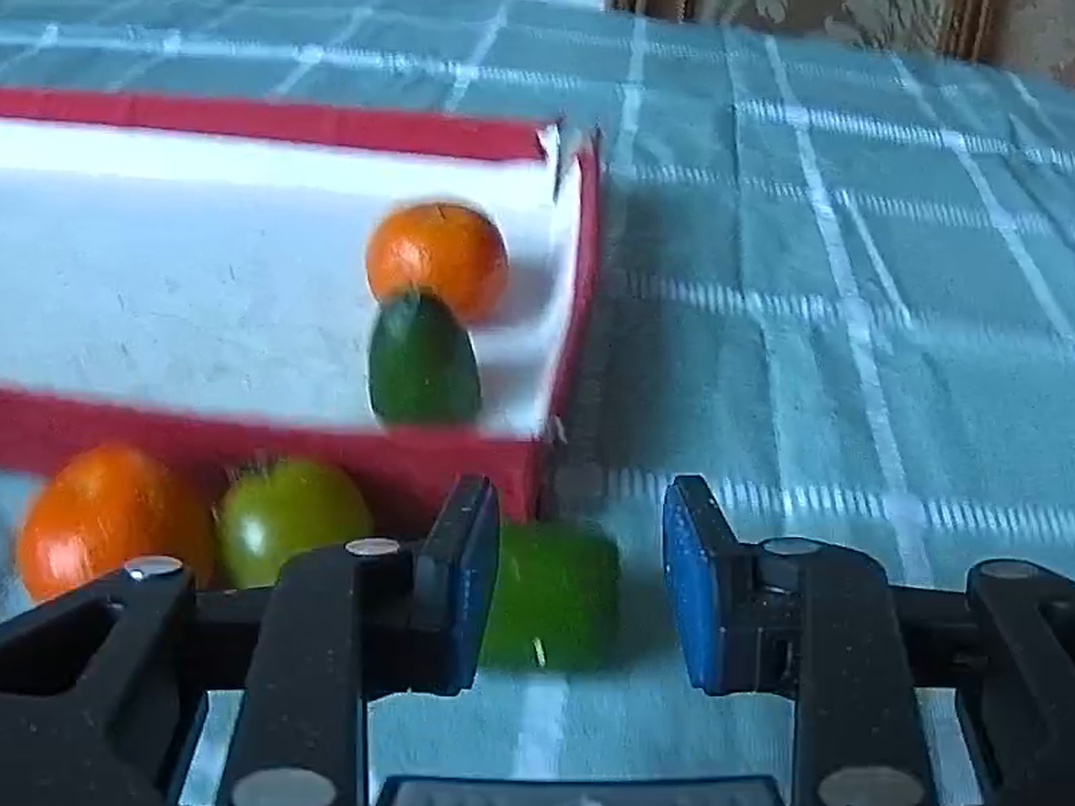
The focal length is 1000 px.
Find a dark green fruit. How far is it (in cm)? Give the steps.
Location: (423, 361)
Edges: (369, 358), (475, 356)
Apparent span = sqrt((475 - 369)**2 + (358 - 356)**2) = 106 px
Actual span ~ 2.9 cm
Distance from the camera = focal length * actual span / apparent span = 1000 * 2.9 / 106 = 27.4 cm
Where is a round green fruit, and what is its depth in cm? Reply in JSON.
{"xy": [293, 517], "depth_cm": 19.4}
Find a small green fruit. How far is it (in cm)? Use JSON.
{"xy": [558, 595], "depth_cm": 19.6}
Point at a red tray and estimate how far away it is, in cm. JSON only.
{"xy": [95, 408], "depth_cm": 20.8}
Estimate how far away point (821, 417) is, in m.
0.293
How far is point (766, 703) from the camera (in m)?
0.198
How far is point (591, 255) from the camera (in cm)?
30.1
